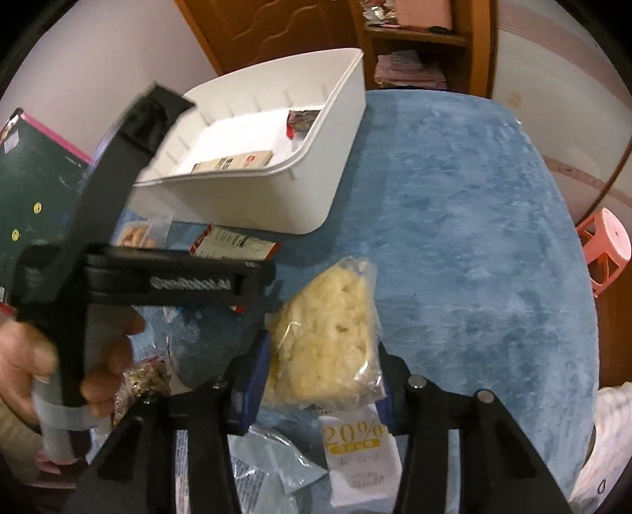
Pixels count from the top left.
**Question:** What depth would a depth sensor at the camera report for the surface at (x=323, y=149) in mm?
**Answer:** 155 mm

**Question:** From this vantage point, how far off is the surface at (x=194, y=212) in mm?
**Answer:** 213 mm

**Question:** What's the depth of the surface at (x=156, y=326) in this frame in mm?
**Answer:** 209 mm

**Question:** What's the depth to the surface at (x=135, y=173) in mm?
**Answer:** 70 mm

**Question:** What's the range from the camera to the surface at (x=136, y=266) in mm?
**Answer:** 72 mm

